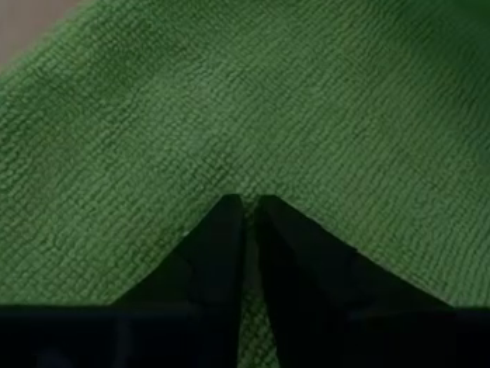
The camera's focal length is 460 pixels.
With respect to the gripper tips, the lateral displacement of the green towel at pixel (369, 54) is 3.3 cm right.
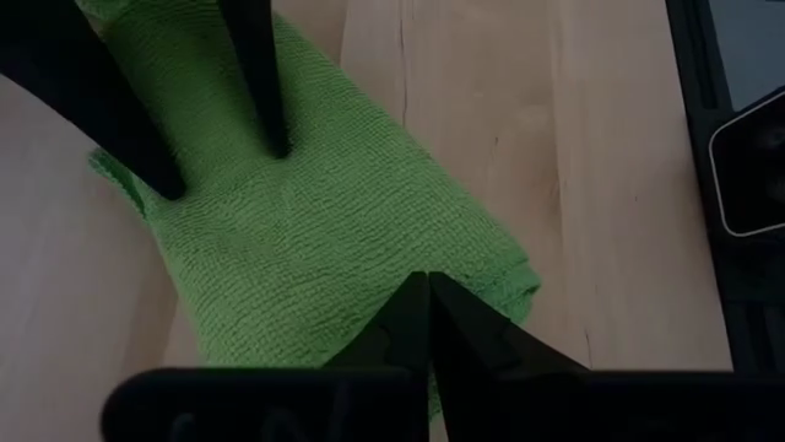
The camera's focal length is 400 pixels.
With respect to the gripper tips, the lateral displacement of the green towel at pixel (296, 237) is 4.2 cm left.
